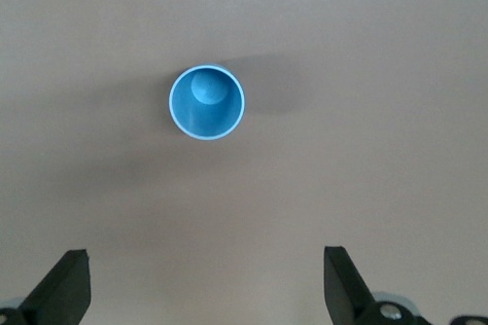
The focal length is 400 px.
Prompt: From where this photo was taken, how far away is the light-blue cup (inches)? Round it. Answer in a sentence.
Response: That's 20 in.

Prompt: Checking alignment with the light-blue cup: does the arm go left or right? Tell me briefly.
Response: Left, that's it.

